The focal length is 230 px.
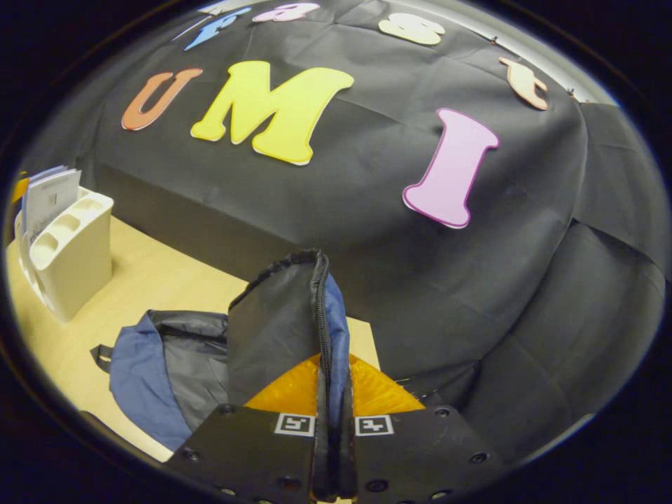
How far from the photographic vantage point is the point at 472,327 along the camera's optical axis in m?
0.53

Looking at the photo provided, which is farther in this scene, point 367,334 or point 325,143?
point 367,334

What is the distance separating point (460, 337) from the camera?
1.765ft

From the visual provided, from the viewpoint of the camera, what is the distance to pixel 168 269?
46.9 cm

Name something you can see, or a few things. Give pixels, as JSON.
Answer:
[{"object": "blue-and-black fabric schoolbag", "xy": [280, 329]}]

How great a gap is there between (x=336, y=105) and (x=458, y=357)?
819 mm

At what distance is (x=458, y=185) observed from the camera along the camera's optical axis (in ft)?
1.39

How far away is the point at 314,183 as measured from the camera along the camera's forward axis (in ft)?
1.52

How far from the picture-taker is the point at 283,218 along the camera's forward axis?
0.49m

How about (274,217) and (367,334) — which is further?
(367,334)

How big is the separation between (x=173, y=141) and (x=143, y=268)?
1.293 feet

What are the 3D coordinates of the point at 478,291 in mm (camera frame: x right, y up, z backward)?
(363, -104, -499)

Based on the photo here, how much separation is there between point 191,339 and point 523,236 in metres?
0.77

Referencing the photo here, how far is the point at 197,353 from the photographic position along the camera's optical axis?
29.7cm

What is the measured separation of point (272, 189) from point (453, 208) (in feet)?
1.28

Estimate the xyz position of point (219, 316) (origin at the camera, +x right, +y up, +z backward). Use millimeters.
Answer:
(-224, -135, -387)

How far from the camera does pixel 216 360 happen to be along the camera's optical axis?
304 mm

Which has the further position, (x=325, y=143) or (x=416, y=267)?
(x=416, y=267)
